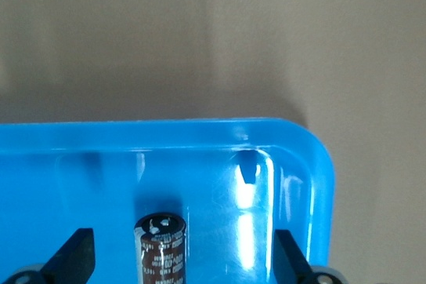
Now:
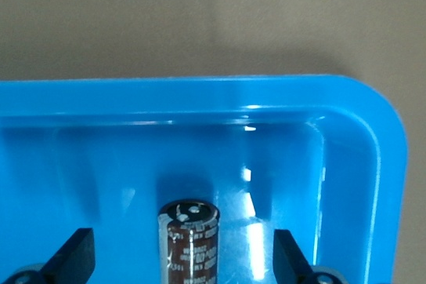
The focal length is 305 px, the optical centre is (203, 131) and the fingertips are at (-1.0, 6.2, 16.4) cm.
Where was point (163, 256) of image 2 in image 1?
[139, 262]
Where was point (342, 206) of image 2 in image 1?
[286, 219]
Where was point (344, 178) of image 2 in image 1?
[287, 197]
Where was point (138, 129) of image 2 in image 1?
[126, 156]
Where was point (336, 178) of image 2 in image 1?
[282, 196]
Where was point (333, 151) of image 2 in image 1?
[280, 174]
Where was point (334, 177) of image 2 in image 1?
[281, 195]
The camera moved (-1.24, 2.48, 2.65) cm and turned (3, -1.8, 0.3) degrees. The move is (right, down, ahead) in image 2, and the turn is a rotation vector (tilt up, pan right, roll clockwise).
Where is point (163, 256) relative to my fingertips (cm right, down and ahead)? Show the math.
Same point in image 1: (139, 262)
Lens distortion: small
Without the rotation = (139, 262) rotated by (-3, 1.8, -0.3) degrees = (148, 281)
Shift in y = 281 - 256 = 25 px
Pixels from centre = 281 - 131 = 150 px
Depth = (focal length * move down - pixels from centre * move ahead) / shift = (305 * 2.48 - 150 * 2.65) / 25 = (756.4 - 397.5) / 25 = 358.9 / 25 = 14.4 cm
Right of the camera = (x - centre x) * depth / focal length = (163 - 203) * 14.4 / 305 = -1.9 cm
Down from the camera = (y - centre y) * depth / focal length = (256 - 131) * 14.4 / 305 = 5.9 cm
From the fingertips = (right, down, depth) - fingertips = (-1.9, 5.9, 14.4) - (-1.0, 6.2, 16.4) = (-0.9, -0.3, -2.0) cm
If I closed now, would that point be between the fingertips? yes
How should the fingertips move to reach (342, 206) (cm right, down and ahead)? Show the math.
Same point in image 1: (286, 219)
Lens distortion: small
Without the rotation = (286, 219) rotated by (-3, 1.8, -0.3) degrees = (298, 237)
Shift in x = 298 - 342 = -44 px
Pixels from centre = 298 - 203 = 95 px
Depth = (focal length * move right - pixels from centre * move ahead) / shift = (305 * (-1.24) - 95 * 2.65) / (-44) = (-378.2 - 251.75) / (-44) = -629.95 / (-44) = 14.3 cm
Right of the camera = (x - centre x) * depth / focal length = (342 - 203) * 14.3 / 305 = 6.5 cm
Down from the camera = (y - centre y) * depth / focal length = (206 - 131) * 14.3 / 305 = 3.5 cm
From the fingertips = (right, down, depth) - fingertips = (6.5, 3.5, 14.3) - (-1.0, 6.2, 16.4) = (7.5, -2.7, -2.1) cm
If I closed now, would that point be between the fingertips? no
